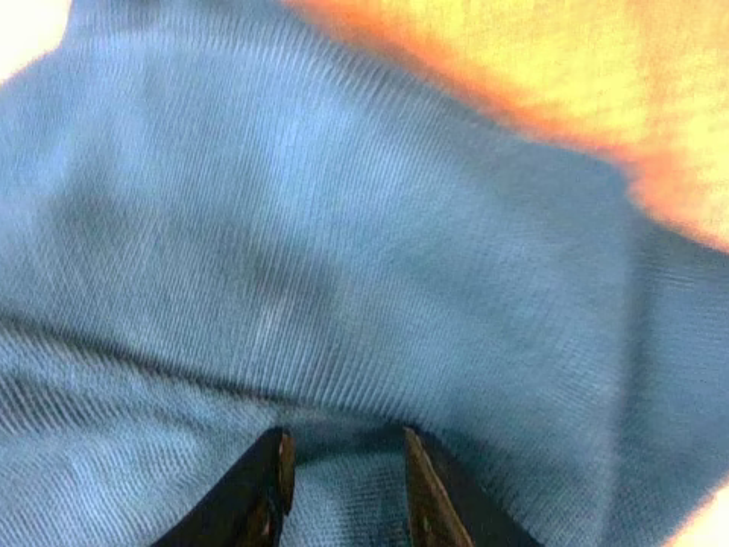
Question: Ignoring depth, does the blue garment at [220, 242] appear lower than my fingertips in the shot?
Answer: no

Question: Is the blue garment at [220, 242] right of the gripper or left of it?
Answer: left

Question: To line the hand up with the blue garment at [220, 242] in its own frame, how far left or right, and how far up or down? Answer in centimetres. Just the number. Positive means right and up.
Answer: -3.2, 2.8

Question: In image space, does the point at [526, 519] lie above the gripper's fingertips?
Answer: no

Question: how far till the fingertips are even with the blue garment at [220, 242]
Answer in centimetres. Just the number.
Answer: 4.1

